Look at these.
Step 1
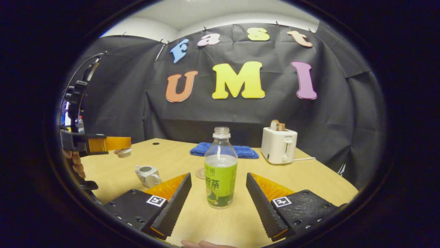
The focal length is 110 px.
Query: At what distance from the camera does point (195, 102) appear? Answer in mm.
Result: 812 millimeters.
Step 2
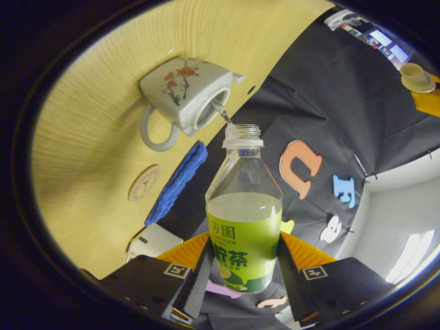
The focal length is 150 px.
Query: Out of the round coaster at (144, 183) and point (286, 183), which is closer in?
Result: The round coaster at (144, 183).
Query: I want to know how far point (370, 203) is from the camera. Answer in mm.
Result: 1449 millimeters.
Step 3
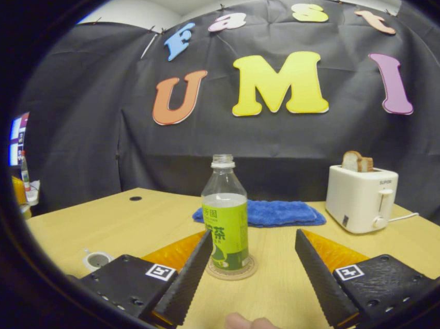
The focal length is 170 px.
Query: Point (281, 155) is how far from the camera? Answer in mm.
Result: 531 millimeters.
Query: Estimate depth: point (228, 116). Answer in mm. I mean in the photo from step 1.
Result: 717 millimeters.
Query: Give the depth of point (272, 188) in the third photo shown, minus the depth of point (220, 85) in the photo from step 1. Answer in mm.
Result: -156 millimeters.
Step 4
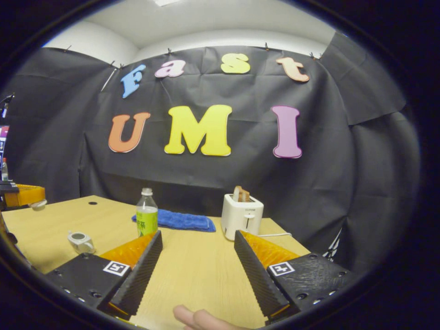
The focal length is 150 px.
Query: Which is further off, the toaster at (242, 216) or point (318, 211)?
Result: Point (318, 211).
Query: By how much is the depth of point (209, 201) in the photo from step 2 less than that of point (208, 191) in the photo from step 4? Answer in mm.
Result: 599 millimeters.
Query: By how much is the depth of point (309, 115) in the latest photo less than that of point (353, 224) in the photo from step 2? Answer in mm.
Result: 173 millimeters.
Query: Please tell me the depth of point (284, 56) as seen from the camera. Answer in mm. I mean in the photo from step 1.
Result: 532 millimeters.
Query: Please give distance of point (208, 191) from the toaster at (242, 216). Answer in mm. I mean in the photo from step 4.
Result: 291 millimeters.
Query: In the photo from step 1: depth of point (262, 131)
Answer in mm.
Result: 653 millimeters.
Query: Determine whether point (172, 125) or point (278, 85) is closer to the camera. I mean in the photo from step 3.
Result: Point (278, 85).
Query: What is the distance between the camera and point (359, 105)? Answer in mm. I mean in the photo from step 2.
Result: 568 millimeters.
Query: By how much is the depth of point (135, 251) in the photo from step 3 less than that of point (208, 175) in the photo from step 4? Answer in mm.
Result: 456 millimeters.
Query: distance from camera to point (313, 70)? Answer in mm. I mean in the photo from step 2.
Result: 587 millimeters.
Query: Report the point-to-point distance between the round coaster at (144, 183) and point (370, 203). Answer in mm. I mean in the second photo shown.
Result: 3090 millimeters.
